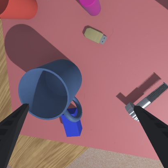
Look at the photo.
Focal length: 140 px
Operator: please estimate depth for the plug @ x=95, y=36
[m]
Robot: 0.283 m
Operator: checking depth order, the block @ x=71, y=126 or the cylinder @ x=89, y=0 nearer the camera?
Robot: The cylinder
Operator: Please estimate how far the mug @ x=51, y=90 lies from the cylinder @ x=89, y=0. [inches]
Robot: 8.4 in
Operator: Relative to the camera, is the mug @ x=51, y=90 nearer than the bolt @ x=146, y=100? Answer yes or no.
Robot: No
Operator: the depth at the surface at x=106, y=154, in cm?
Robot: 150.4 cm
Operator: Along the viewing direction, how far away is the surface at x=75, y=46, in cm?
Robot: 30.4 cm
